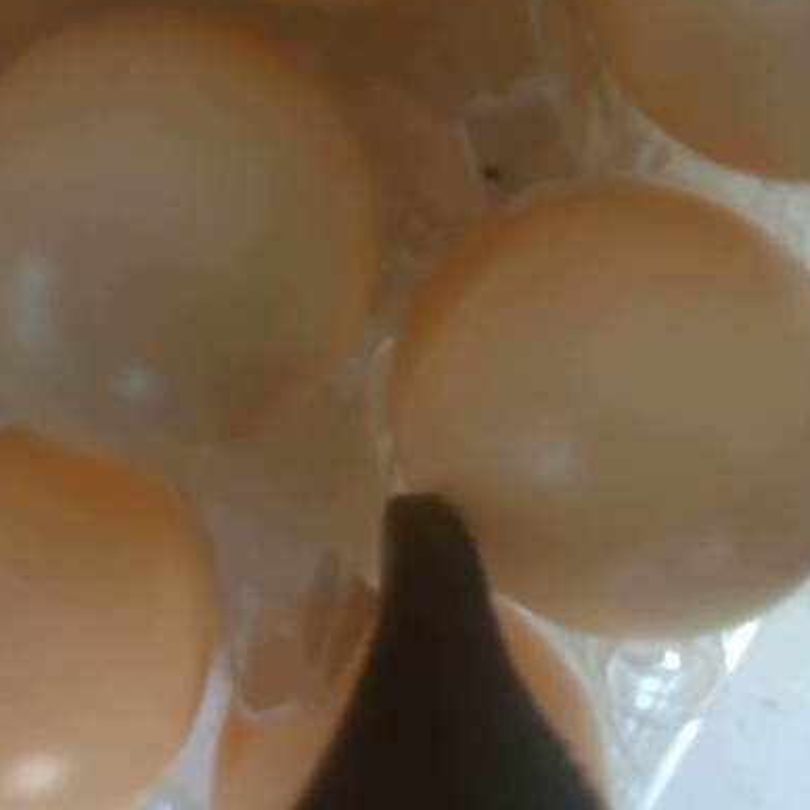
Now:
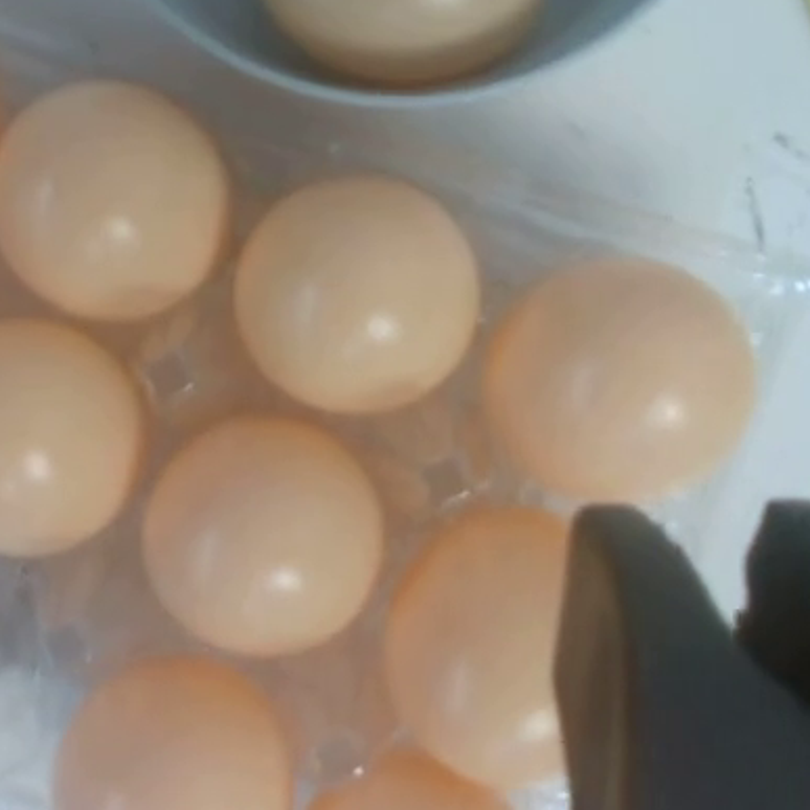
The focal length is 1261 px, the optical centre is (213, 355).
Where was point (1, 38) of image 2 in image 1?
out of view
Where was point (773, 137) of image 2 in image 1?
out of view
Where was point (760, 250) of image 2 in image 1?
out of view
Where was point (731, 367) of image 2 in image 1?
out of view
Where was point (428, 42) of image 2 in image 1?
out of view
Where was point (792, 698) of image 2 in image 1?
on the gripper
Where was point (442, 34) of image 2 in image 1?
out of view
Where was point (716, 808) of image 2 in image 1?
on the gripper
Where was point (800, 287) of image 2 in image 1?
out of view
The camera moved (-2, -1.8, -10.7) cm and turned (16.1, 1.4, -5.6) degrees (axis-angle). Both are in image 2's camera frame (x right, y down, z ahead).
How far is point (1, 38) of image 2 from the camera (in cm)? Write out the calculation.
Same point in image 1: out of view, so can't triangulate
Estimated depth ≈ 26.9 cm
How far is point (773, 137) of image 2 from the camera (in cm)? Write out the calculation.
Same point in image 1: out of view, so can't triangulate
Estimated depth ≈ 26.7 cm
